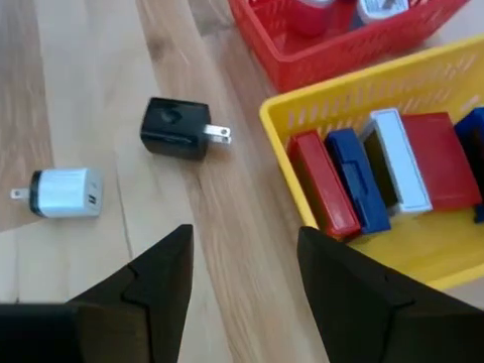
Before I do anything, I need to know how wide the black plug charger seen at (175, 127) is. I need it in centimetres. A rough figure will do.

4 centimetres

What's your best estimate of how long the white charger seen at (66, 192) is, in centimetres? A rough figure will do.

6 centimetres

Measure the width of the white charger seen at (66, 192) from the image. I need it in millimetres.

30 millimetres

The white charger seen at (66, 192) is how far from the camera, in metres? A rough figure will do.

0.20 metres

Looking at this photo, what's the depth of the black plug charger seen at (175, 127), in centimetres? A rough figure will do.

20 centimetres

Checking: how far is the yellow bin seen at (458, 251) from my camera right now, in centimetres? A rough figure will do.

19 centimetres

